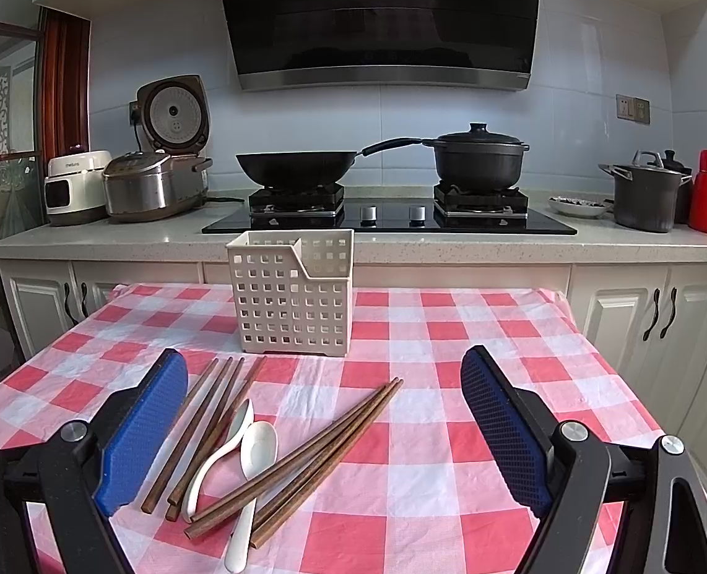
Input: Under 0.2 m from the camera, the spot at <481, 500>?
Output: Nope
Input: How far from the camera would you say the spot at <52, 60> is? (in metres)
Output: 0.964
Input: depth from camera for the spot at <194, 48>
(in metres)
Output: 1.074
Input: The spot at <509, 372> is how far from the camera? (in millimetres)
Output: 434
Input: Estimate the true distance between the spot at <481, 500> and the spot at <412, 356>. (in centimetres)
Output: 24.0
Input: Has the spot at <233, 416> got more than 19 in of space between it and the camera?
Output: Nope
